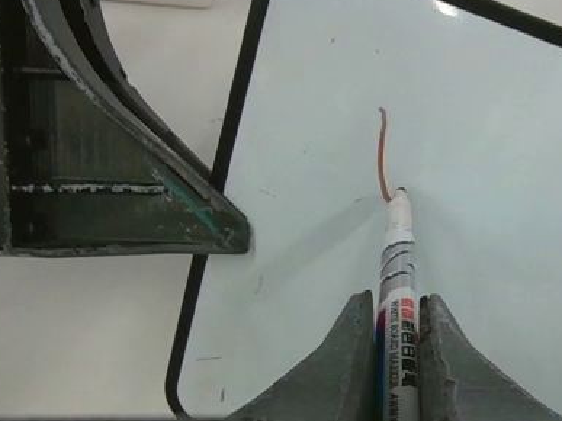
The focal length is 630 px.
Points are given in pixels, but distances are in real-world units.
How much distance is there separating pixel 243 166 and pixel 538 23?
4.57 inches

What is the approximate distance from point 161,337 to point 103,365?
3.0 cm

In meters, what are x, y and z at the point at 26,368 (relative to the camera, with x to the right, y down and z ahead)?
(-0.121, 0.077, 0.331)

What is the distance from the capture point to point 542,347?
0.688 ft

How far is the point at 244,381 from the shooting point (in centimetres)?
27.4

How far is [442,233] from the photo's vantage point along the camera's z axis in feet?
0.703

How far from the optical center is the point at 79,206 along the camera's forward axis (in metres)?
0.234

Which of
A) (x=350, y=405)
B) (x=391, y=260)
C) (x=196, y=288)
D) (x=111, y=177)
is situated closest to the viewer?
(x=350, y=405)

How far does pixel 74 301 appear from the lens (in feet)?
1.148

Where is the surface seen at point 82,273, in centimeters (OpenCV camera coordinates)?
(-10.3, 3.4, 35.8)

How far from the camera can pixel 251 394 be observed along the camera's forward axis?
27.5 centimetres

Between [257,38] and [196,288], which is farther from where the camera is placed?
[196,288]

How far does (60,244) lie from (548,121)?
17.0 cm

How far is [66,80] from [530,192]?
15.9 centimetres

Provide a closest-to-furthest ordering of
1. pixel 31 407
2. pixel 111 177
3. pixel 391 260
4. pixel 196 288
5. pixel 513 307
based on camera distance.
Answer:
pixel 391 260, pixel 513 307, pixel 111 177, pixel 196 288, pixel 31 407

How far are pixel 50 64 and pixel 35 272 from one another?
0.165m

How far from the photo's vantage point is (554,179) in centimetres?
19.1

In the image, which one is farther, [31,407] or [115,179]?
[31,407]

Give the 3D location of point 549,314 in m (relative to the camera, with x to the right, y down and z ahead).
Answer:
(0.093, 0.036, 0.205)

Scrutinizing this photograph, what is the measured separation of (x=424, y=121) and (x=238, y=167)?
2.91 inches

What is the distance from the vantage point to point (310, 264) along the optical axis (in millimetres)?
242

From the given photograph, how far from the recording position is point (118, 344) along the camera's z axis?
33.5cm
